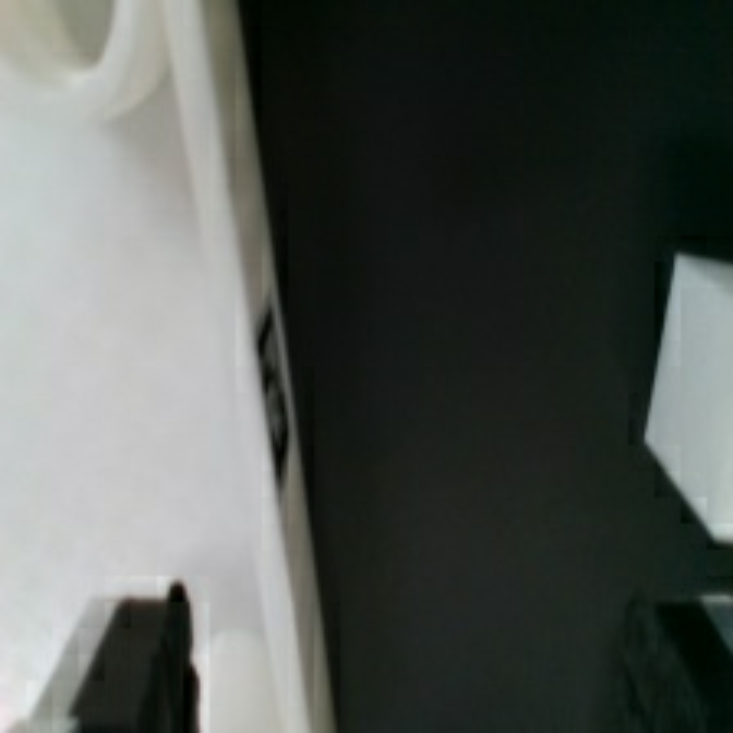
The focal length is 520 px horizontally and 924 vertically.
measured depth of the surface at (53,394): 13.1 centimeters
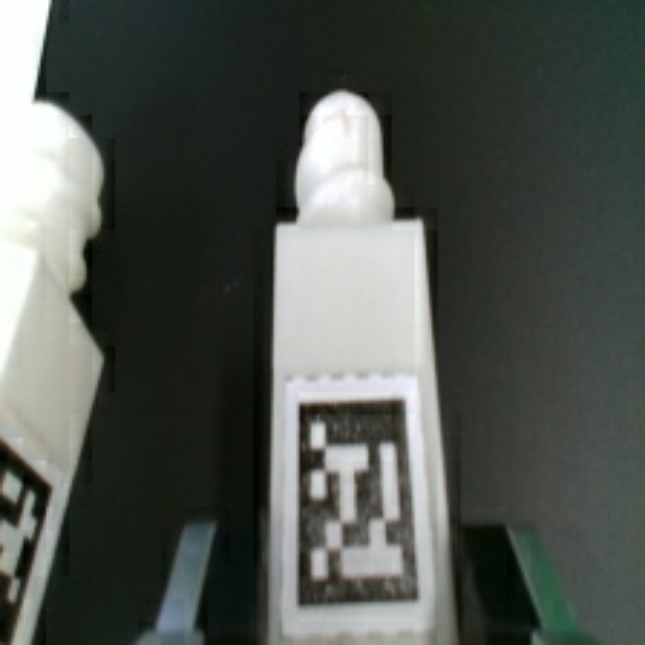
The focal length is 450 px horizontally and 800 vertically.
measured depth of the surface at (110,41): 15.0 centimeters
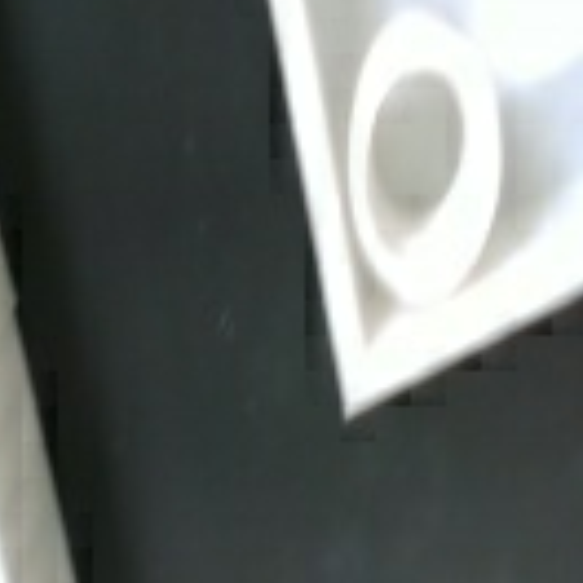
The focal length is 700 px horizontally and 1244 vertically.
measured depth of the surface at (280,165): 18.0 centimeters
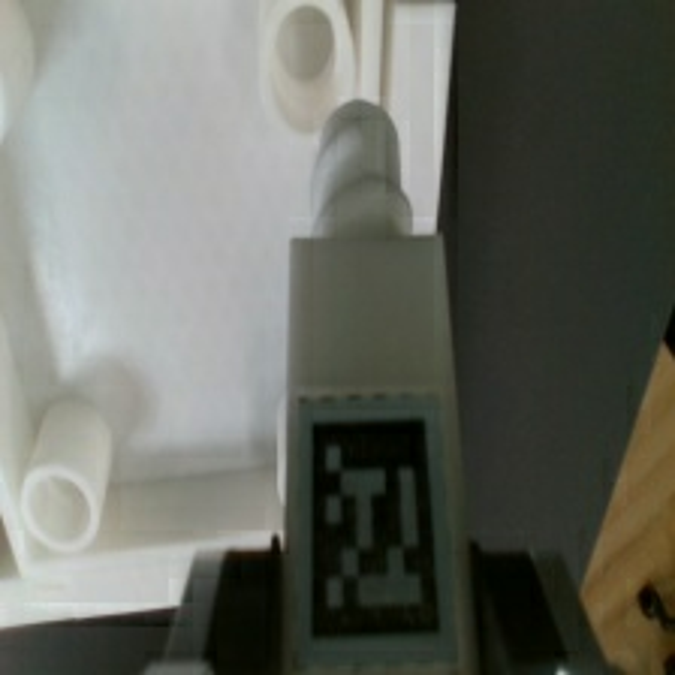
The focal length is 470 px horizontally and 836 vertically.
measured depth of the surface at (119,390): 23.4 centimeters
